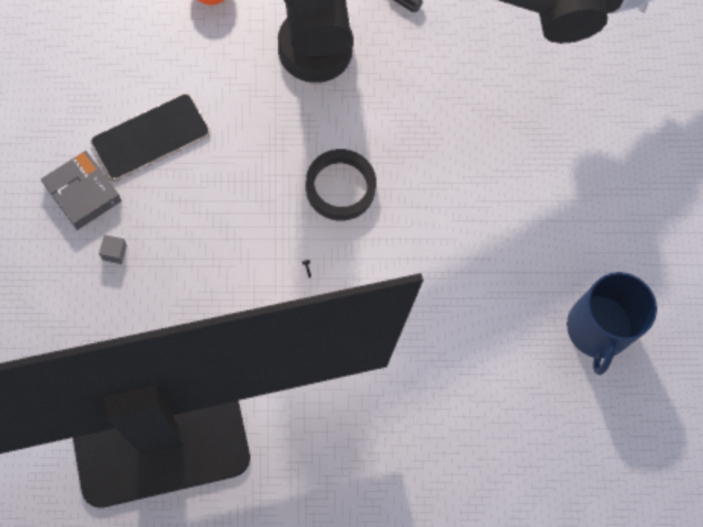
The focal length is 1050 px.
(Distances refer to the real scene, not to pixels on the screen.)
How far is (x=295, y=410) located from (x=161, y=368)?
0.370 meters

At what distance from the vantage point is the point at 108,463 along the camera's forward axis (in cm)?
135.6

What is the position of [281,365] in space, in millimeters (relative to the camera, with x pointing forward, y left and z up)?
(1181, 78, -114)

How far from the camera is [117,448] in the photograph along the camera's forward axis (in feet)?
4.469

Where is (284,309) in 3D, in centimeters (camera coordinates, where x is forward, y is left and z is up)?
(96.7, 6.1, -4.2)

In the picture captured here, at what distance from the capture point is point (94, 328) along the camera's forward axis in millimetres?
1420

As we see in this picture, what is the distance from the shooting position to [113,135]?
1500mm

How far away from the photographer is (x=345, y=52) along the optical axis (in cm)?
153.4

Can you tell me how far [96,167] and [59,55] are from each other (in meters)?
0.203

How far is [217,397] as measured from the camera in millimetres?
1263

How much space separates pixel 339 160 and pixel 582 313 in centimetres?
40.3

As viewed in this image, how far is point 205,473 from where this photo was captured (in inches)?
53.52

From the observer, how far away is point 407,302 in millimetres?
1050

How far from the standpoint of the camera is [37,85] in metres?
1.527

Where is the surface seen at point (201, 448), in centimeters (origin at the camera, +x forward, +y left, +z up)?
(136.9, 19.6, -24.1)
